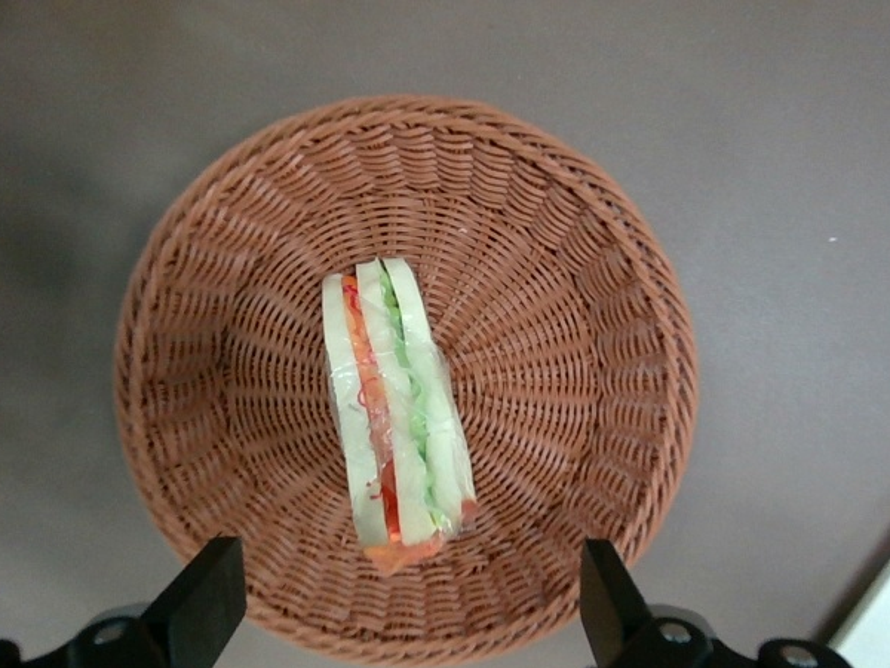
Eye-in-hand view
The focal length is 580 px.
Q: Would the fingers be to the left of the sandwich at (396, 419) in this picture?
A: No
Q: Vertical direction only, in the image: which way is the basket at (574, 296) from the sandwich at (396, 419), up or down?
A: Up
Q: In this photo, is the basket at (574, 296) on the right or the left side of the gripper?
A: Right
